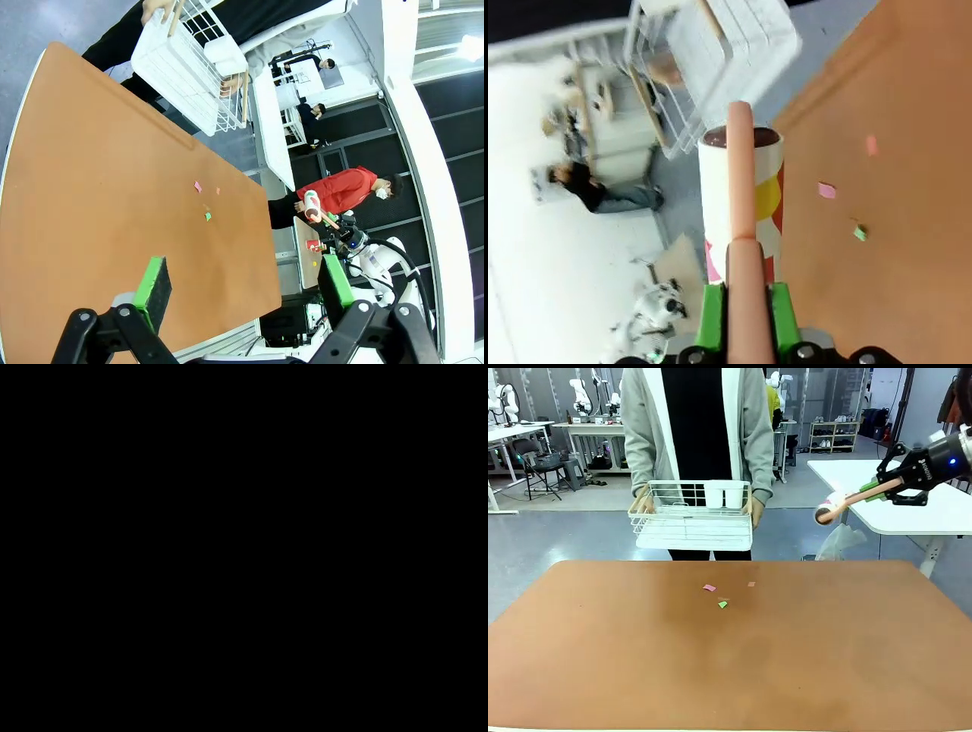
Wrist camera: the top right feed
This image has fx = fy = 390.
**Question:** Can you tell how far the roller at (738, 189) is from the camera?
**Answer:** about 17.7cm

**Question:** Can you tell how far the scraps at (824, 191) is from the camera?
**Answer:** about 61.8cm

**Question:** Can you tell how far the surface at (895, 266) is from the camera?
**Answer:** about 49.6cm

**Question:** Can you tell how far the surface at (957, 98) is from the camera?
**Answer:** about 36.3cm

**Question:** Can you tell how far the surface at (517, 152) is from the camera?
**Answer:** about 498.0cm

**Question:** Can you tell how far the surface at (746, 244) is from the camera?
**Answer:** about 17.2cm

